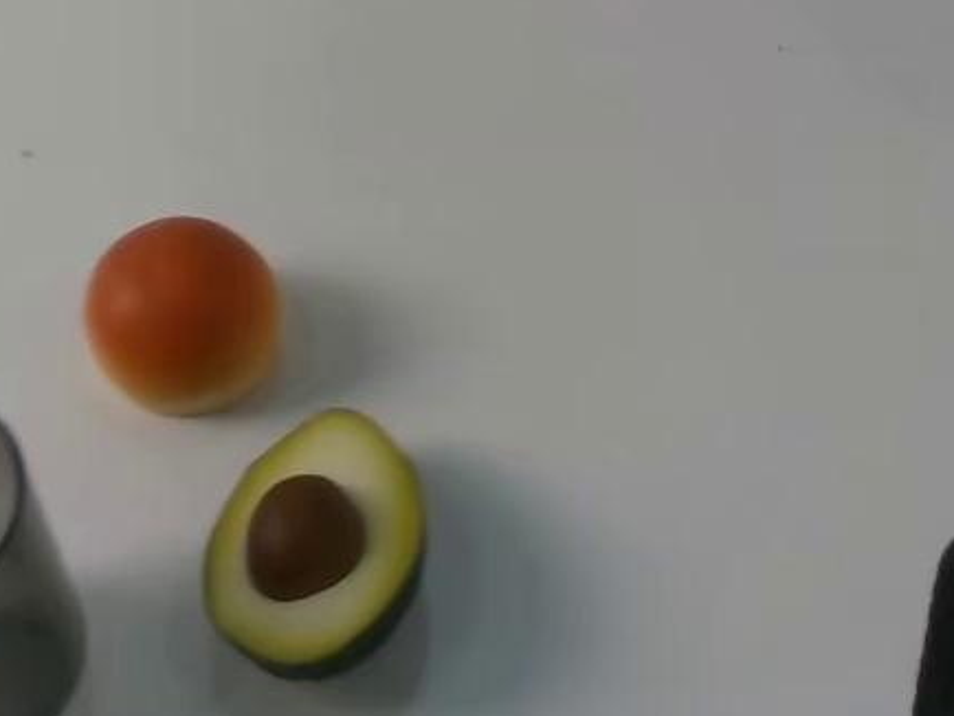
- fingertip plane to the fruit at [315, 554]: 8 inches
